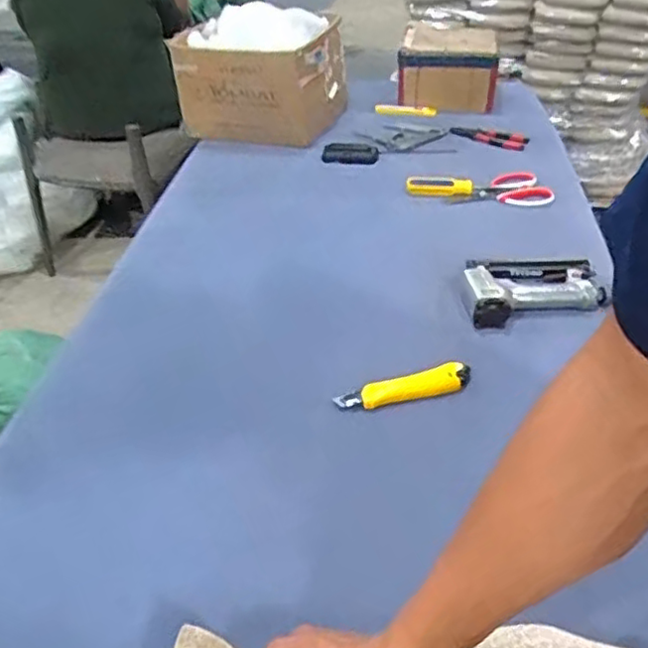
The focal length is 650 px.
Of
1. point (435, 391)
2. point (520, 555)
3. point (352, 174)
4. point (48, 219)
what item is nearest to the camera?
point (520, 555)

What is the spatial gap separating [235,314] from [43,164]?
4.779 feet

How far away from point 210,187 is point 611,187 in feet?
5.610

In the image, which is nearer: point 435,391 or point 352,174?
point 435,391

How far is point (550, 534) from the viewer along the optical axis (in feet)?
1.198

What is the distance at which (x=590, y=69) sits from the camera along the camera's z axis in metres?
2.094

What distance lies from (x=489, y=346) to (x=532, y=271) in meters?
0.160

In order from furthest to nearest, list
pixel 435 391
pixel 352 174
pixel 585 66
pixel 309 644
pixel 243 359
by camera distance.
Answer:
pixel 585 66 > pixel 352 174 > pixel 243 359 > pixel 435 391 > pixel 309 644

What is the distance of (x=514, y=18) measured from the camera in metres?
2.073

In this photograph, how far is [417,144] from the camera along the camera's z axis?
130.7 cm

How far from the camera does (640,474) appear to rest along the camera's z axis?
34.8cm

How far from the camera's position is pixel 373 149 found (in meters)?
1.293

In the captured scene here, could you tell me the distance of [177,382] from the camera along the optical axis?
0.916 meters

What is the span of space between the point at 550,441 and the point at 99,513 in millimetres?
497

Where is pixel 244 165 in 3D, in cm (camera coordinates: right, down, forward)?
(-15.9, -31.9, 129.6)

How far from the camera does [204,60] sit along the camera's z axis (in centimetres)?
125.9

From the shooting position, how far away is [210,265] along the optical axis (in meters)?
1.094

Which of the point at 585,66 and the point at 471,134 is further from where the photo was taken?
the point at 585,66

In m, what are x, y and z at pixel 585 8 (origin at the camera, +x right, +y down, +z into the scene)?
(0.800, -0.965, 1.997)

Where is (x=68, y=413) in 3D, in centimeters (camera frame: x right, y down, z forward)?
(-32.5, 11.3, 82.2)

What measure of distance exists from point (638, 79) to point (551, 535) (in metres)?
2.177

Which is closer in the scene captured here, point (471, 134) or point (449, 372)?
point (449, 372)

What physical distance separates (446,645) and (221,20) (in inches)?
47.99
